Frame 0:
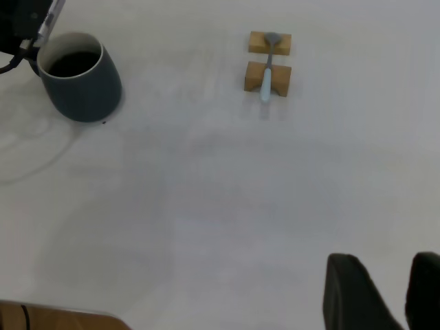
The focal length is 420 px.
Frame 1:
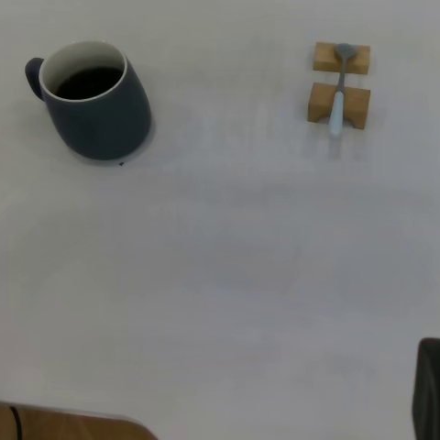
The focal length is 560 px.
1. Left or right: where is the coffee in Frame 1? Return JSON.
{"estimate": "left"}
